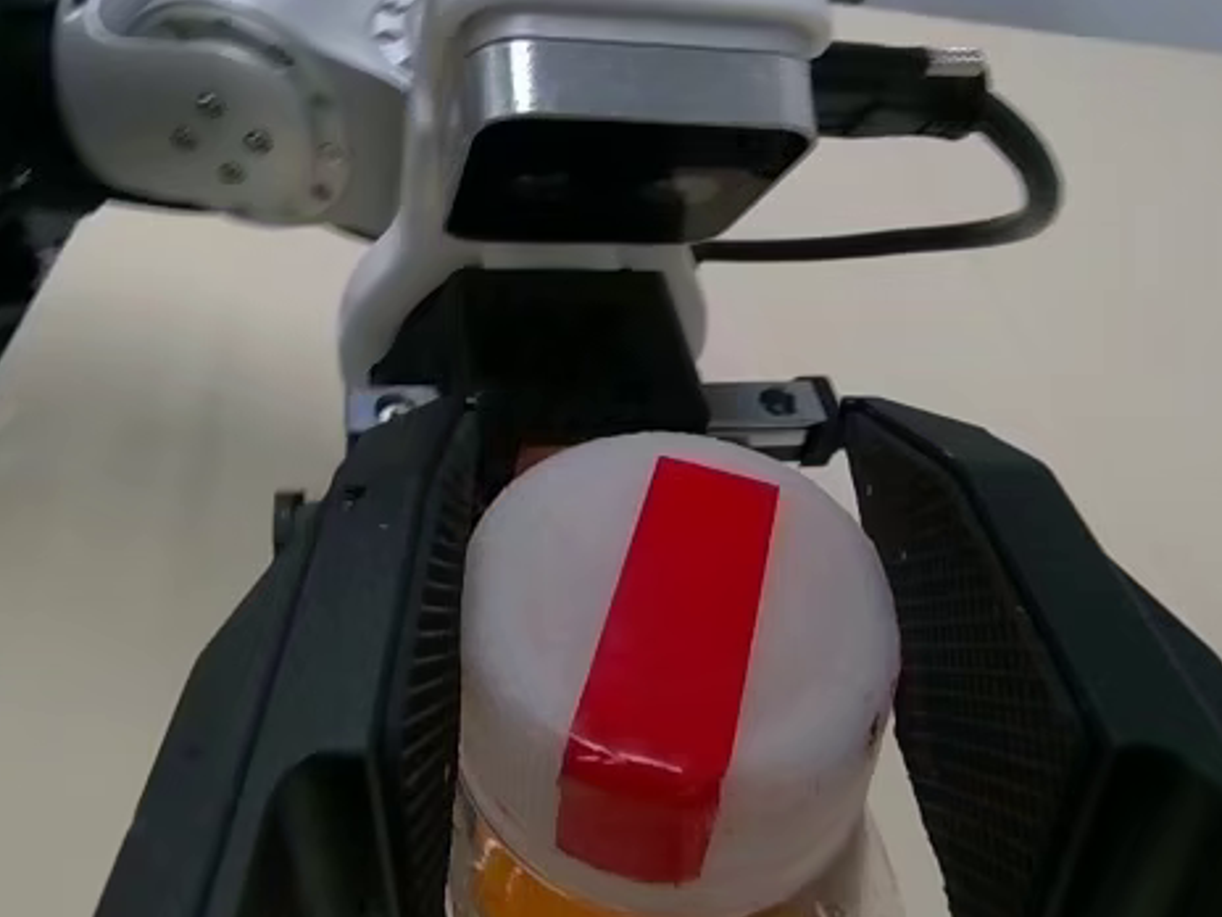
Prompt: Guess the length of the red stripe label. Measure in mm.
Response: About 33 millimeters.

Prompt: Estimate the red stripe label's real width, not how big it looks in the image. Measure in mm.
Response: About 11 millimeters.

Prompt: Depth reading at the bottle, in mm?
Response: About 79 millimeters.

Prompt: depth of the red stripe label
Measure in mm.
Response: About 72 millimeters.

